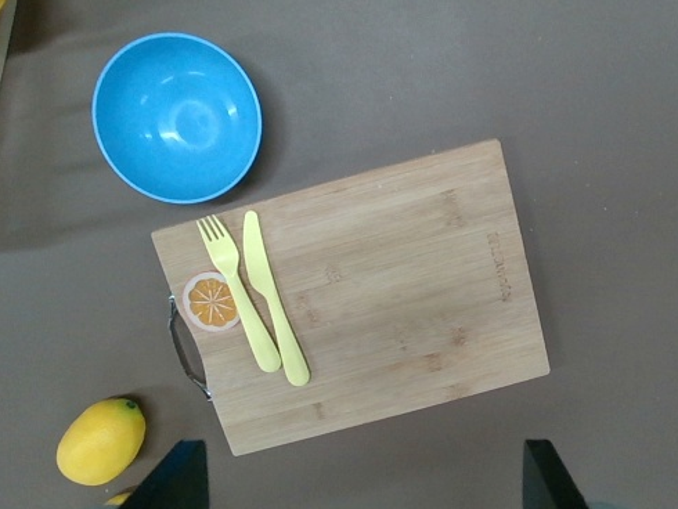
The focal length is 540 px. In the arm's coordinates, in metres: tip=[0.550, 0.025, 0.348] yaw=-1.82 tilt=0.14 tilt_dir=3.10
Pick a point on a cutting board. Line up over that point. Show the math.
Cutting board: at (400, 267)
Spot straight below the gripper: (377, 234)
Offset right in the image ≈ 0.021 m
Offset up in the image ≈ -0.033 m
Image right, in the arm's axes = (cos(yaw), sin(yaw)) = (cos(-1.82), sin(-1.82)) = (-0.247, -0.969)
Image up, in the arm's axes = (-sin(yaw), cos(yaw)) = (0.969, -0.247)
Move = offset right × image right + offset up × image up = 0.021 × (-0.247, -0.969) + (-0.033) × (0.969, -0.247) = (-0.037, -0.012) m
Target = tip + move = (0.550, 0.025) + (-0.037, -0.012) = (0.513, 0.013) m
Distance to move = √((-0.037)² + (-0.012)²) = 0.039 m
Lined up before the move (within 0.02 m)? 0.039 ≥ 0.02, so no
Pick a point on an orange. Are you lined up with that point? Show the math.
Orange: at (209, 304)
Spot straight below the gripper: (377, 234)
Offset right in the image ≈ -0.157 m
Offset up in the image ≈ -0.063 m
Image right, in the arm's axes = (cos(yaw), sin(yaw)) = (cos(-1.82), sin(-1.82)) = (-0.247, -0.969)
Image up, in the arm's axes = (-sin(yaw), cos(yaw)) = (0.969, -0.247)
Move = offset right × image right + offset up × image up = -0.157 × (-0.247, -0.969) + (-0.063) × (0.969, -0.247) = (-0.022, 0.168) m
Target = tip + move = (0.550, 0.025) + (-0.022, 0.168) = (0.528, 0.193) m
Distance to move = √((-0.022)² + 0.168²) = 0.169 m
Lined up (within 0.02 m)? 0.169 ≥ 0.02, so no
